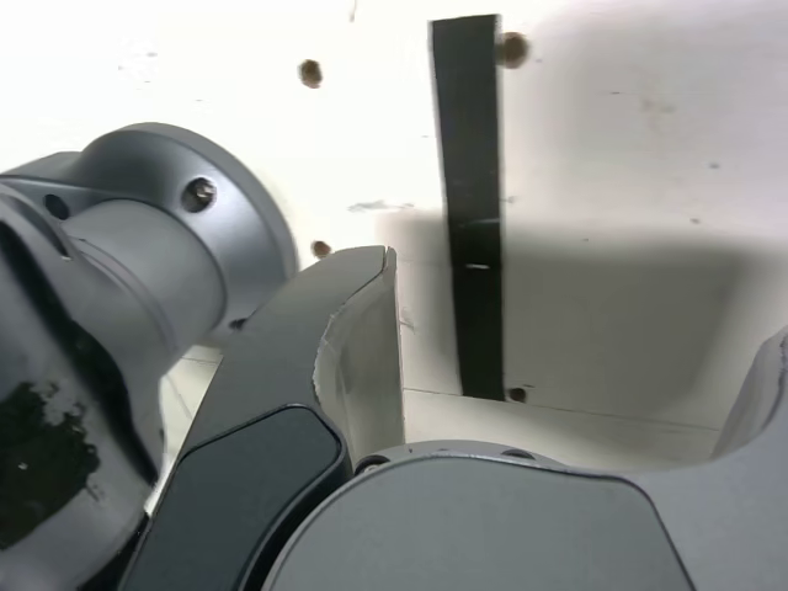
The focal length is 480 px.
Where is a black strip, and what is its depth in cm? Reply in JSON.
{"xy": [463, 42], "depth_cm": 13.7}
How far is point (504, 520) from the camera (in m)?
0.053
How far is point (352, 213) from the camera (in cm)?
18.1
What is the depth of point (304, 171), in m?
0.177
